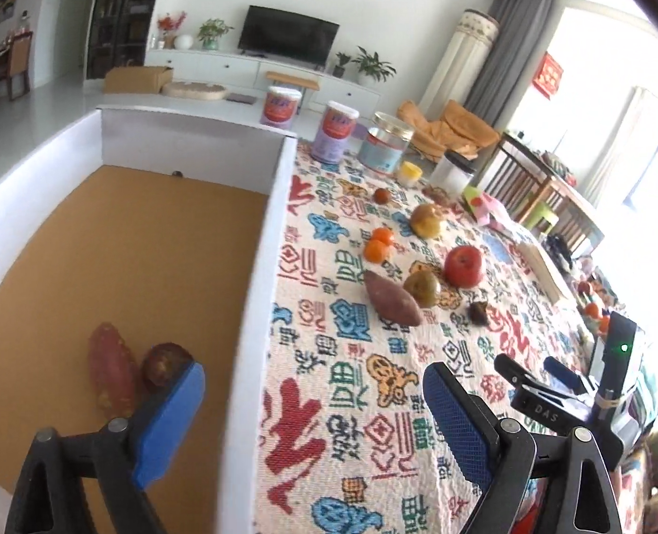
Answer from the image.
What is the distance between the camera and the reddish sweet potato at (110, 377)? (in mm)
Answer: 156 mm or so.
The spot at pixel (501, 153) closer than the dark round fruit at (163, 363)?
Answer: No.
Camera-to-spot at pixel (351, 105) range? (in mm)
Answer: The camera is 2608 mm from the spot at pixel (351, 105).
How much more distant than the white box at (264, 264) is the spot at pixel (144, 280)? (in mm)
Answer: Approximately 59 mm.
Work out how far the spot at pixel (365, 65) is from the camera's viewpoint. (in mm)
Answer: Somewhere near 2366 mm.
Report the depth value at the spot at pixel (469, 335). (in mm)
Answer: About 371 mm from the camera.
